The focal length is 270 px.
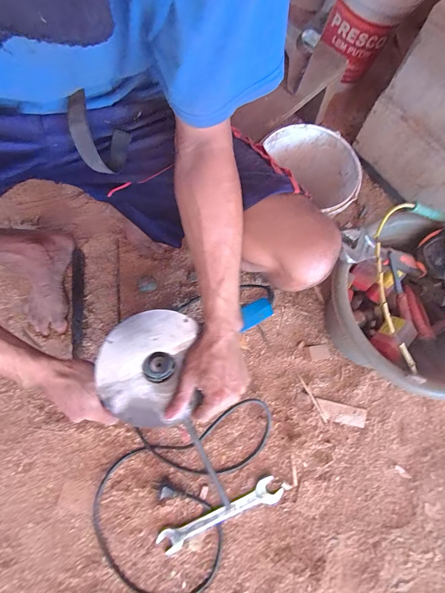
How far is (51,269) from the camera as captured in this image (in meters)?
0.571

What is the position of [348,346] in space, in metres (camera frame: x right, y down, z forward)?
(0.242, 0.097, 0.522)

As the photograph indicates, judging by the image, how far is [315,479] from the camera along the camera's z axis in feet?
1.685

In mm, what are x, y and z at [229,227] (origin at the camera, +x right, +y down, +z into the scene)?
(9, -85, 333)

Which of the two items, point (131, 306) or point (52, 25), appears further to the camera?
point (131, 306)

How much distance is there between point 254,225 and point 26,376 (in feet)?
1.178

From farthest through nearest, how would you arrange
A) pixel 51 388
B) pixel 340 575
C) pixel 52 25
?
pixel 340 575 > pixel 51 388 > pixel 52 25

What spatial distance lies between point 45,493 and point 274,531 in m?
0.443

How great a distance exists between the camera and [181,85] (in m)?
0.231

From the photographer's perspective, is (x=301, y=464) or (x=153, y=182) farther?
(x=301, y=464)

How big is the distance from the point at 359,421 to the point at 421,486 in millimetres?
160

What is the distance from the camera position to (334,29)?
57.7 centimetres

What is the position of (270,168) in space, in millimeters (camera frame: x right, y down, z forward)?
(62, -167, 354)

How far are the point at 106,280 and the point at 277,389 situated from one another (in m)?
0.439

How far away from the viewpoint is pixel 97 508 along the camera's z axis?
1.670ft

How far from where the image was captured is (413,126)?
1.634ft

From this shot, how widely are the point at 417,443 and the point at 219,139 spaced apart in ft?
2.128

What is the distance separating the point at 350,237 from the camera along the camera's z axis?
41.5 cm

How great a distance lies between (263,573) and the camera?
0.492 m

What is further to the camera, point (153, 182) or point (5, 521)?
point (5, 521)

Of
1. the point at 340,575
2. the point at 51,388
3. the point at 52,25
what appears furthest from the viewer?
the point at 340,575

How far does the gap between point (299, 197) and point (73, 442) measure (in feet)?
1.981

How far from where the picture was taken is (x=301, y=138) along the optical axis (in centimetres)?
50.1
